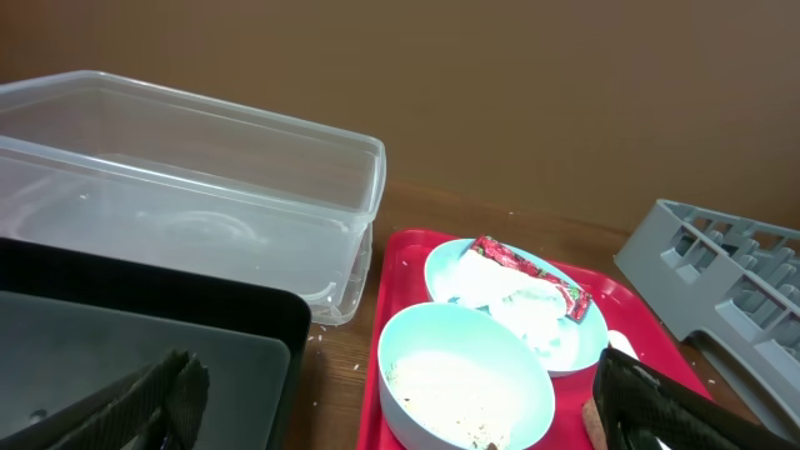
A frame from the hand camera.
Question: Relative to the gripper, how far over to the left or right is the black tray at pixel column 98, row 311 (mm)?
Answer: left: 214 millimetres

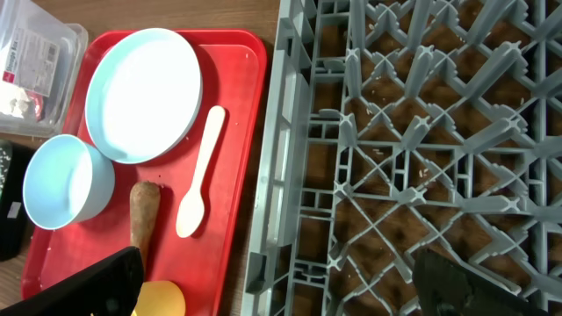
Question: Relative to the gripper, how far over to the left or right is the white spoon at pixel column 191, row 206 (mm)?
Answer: left: 102 millimetres

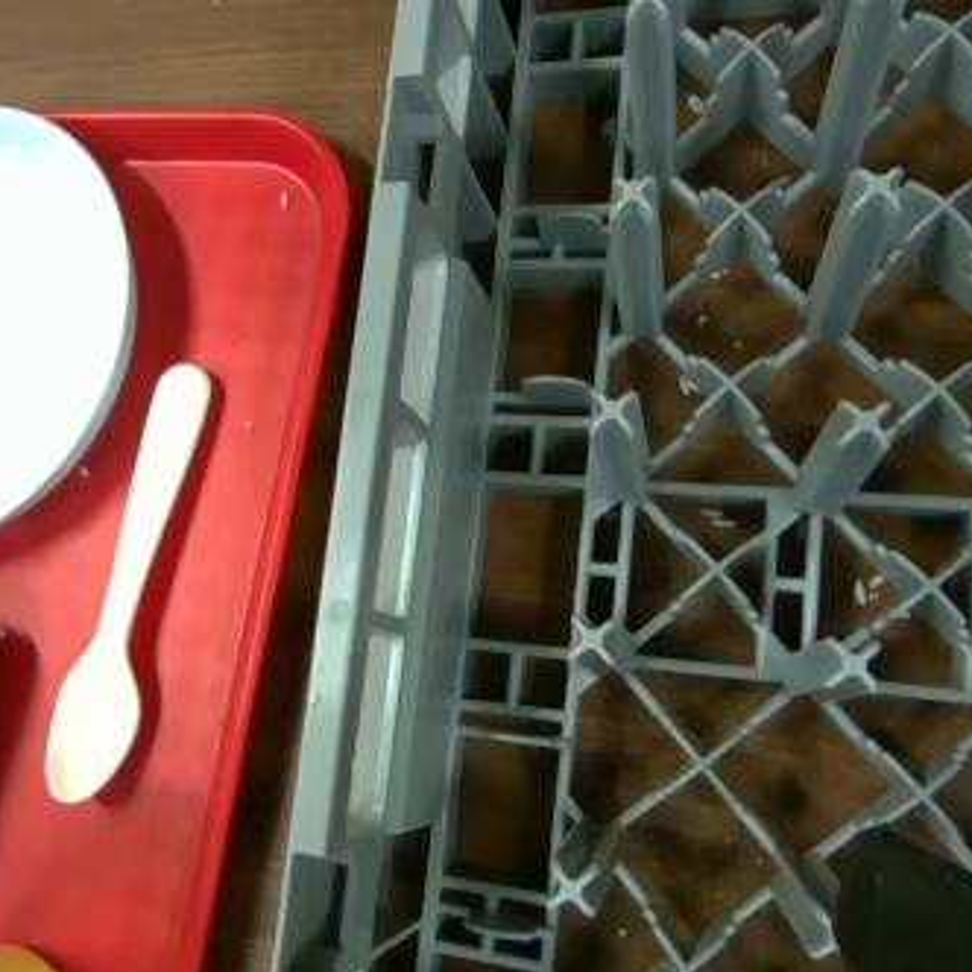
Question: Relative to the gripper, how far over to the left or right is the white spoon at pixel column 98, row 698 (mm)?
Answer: left: 102 millimetres

